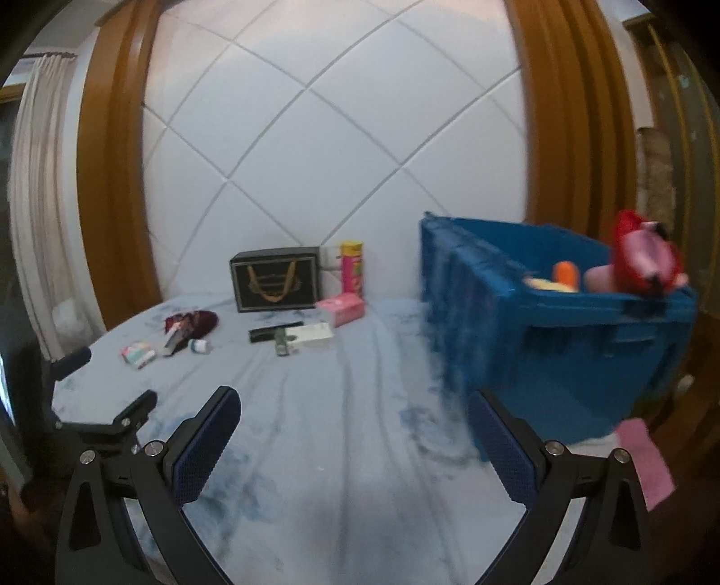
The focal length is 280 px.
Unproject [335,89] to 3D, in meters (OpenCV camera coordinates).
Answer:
(-0.064, -0.698, 0.691)

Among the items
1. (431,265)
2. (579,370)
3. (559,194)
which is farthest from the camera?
(559,194)

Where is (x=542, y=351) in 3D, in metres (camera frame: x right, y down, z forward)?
(0.188, 0.044, 0.229)

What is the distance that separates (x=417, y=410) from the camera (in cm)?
47.0

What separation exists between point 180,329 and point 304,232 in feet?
1.67

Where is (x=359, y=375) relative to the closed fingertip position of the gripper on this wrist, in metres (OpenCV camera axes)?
(0.009, 0.106, 0.439)

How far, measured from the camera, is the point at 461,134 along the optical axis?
2.355 feet

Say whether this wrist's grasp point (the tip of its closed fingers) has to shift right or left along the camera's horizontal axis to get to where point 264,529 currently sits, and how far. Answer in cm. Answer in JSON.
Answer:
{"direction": "left", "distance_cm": 11.9}

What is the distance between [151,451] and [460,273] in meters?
0.36

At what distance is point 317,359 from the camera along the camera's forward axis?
2.059 ft

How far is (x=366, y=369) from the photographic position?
23.17 inches

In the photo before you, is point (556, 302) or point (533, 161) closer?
point (556, 302)

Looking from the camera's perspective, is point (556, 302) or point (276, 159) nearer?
point (556, 302)

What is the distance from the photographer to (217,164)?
81.6cm

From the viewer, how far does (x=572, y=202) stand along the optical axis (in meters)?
0.63

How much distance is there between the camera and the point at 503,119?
66.8cm

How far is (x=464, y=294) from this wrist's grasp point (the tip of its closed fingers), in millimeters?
253

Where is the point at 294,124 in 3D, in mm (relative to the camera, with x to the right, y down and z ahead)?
(-199, -595, 752)

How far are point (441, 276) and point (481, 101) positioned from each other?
0.70m

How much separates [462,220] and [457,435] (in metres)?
0.55

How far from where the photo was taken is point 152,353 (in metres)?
0.59

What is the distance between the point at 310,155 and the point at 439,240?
57.6cm

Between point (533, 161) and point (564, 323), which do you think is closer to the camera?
point (564, 323)

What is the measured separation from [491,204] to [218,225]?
3.169 feet

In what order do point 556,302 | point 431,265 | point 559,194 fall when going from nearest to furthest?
point 556,302 → point 431,265 → point 559,194

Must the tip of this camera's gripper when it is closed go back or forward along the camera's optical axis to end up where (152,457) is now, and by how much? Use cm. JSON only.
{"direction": "back", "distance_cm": 7.0}

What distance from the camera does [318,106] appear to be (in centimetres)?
72.1
